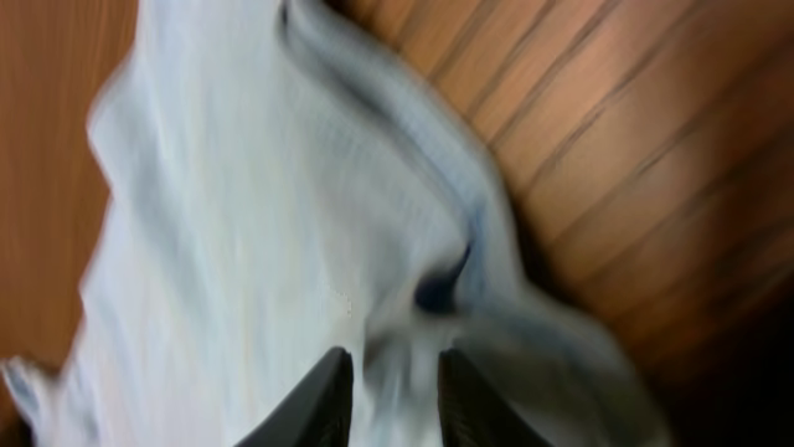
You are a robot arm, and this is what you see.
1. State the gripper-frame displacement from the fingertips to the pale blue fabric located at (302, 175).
Your fingertips get to the pale blue fabric located at (302, 175) if you move the hand 2.6 cm to the left, 3.6 cm up and 3.6 cm forward.
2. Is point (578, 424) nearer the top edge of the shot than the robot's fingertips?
No.
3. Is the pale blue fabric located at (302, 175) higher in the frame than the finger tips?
Yes.
